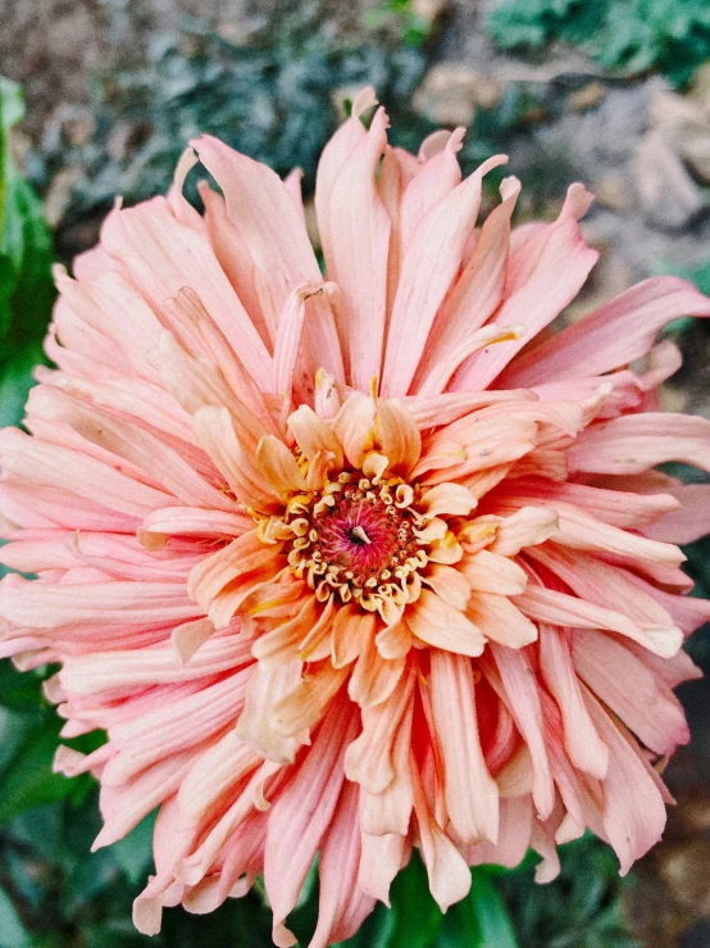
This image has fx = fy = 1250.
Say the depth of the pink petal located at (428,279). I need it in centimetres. That's 17.1cm.
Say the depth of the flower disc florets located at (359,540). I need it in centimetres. That's 17.5cm.
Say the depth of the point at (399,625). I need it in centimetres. That's 16.9cm.
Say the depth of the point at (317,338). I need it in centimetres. That's 17.3cm.
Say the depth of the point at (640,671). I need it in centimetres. That's 17.7cm.
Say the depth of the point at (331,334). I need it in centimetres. That's 17.3cm.
